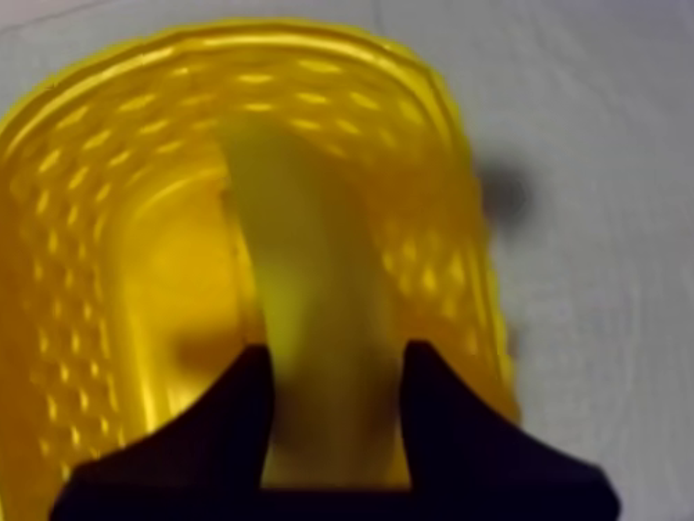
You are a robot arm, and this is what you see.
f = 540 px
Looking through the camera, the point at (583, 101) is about 28 centimeters away.
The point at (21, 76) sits 27 centimeters from the camera.
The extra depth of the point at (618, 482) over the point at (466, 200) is 8 centimeters.
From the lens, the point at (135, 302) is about 25 centimeters away.
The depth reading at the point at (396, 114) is 19 centimeters.
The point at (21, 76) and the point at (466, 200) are 27 centimeters apart.
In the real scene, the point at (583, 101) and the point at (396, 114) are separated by 16 centimeters, point to point.
